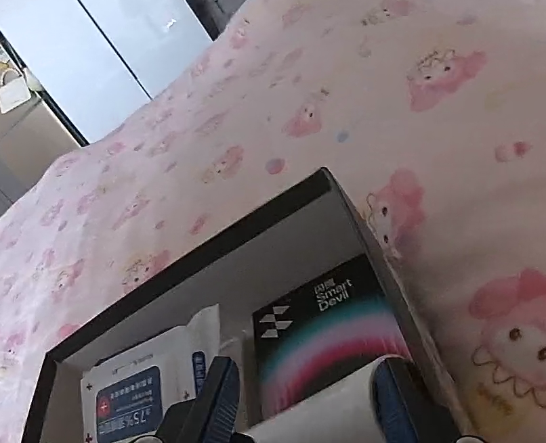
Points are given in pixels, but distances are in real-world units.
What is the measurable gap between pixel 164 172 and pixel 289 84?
0.930 feet

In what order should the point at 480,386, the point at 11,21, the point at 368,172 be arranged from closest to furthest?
the point at 480,386 < the point at 368,172 < the point at 11,21

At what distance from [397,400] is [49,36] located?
2.06m

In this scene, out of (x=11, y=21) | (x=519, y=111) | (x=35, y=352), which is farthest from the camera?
(x=11, y=21)

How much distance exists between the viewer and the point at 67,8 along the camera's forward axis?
1.55m

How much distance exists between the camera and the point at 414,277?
25.0cm

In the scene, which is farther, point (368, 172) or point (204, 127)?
point (204, 127)

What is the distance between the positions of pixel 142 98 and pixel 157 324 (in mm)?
1763

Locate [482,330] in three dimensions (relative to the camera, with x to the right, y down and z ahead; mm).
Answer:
(108, 55, 192)

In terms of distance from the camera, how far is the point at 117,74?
176.7 cm

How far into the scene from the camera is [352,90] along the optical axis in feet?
1.48

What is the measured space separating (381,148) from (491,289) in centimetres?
19.0

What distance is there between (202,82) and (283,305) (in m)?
0.85

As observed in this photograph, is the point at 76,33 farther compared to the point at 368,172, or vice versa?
the point at 76,33

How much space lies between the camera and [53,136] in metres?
1.92

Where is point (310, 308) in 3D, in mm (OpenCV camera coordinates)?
(25, 58, 273)

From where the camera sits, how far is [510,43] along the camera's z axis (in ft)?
1.03

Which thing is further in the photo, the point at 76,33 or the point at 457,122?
the point at 76,33

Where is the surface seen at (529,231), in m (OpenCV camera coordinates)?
(0.142, 0.003, 0.201)

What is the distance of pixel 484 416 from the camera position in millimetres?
162

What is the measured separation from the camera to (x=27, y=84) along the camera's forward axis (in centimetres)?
170.5

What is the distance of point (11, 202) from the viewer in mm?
2493

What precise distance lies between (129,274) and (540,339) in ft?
1.60
